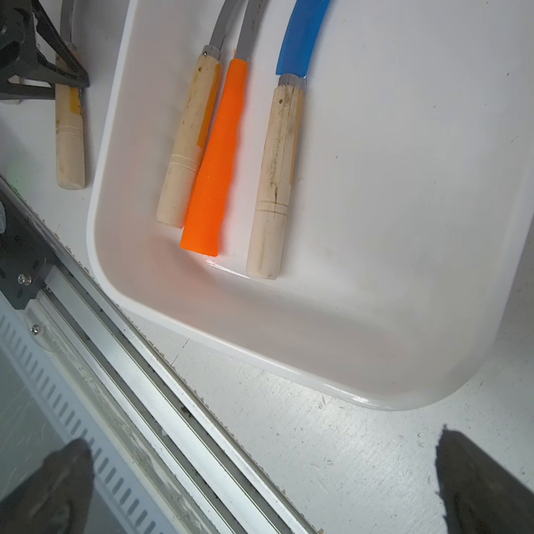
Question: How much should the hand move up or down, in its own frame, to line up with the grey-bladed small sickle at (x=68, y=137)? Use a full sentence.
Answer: According to the wrist camera, the grey-bladed small sickle at (x=68, y=137) sits relative to the claw's center line at 40 millimeters up.

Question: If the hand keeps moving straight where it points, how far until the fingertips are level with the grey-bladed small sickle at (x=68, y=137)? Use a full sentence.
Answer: In the pointing direction, the distance still to close between the jaws and the grey-bladed small sickle at (x=68, y=137) is 267 millimeters.

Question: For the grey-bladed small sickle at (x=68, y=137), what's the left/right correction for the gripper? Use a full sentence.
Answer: Laterally, the grey-bladed small sickle at (x=68, y=137) lies away from the gripper tips by 160 millimeters left.

